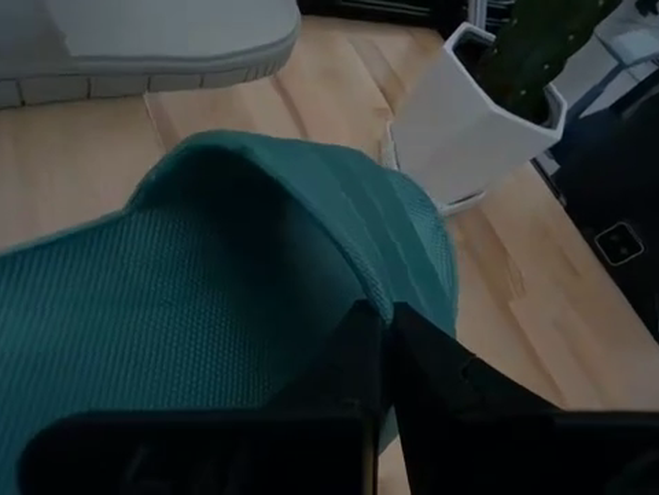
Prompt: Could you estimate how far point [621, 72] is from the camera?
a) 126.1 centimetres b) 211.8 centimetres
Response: a) 126.1 centimetres

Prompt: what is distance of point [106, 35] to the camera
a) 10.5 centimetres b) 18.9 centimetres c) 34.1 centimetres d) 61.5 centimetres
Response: b) 18.9 centimetres

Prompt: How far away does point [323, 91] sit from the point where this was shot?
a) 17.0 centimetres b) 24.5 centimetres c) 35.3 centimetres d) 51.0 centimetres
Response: d) 51.0 centimetres

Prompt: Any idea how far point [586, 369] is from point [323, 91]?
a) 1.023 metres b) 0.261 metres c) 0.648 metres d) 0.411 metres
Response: d) 0.411 metres

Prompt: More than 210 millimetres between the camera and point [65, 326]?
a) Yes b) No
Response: b) No

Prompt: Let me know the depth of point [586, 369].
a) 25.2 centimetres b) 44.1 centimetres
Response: b) 44.1 centimetres

